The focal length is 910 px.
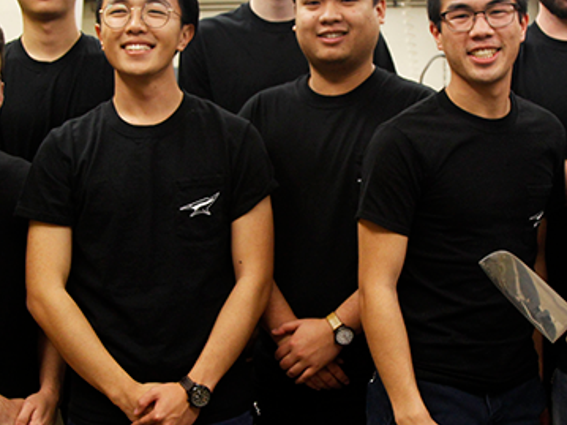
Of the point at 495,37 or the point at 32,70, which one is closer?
the point at 495,37

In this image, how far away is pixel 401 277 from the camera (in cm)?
171

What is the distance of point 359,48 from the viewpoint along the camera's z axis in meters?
1.89

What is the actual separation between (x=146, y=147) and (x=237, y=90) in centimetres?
49

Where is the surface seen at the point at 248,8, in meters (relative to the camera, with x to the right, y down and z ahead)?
(-0.09, -0.50, 2.26)

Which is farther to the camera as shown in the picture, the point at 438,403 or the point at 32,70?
the point at 32,70

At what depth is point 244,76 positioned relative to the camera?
7.13 feet

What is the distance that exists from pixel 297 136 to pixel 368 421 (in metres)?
0.60

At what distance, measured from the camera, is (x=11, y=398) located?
1.79 meters

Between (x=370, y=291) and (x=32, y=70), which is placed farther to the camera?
(x=32, y=70)

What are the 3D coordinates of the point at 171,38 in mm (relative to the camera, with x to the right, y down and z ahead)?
(-221, -341, 1792)

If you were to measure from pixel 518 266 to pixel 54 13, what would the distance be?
121 centimetres

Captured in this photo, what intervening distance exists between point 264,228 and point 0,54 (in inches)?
25.9

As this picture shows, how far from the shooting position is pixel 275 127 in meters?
1.93

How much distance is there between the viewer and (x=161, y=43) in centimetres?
177

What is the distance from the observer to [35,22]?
2086mm

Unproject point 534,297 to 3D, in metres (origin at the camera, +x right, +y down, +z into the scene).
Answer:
(0.40, 0.14, 1.48)

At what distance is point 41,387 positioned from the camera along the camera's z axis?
5.99 feet

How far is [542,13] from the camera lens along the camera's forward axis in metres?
2.21

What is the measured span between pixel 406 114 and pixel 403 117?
0.01m

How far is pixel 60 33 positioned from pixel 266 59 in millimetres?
482
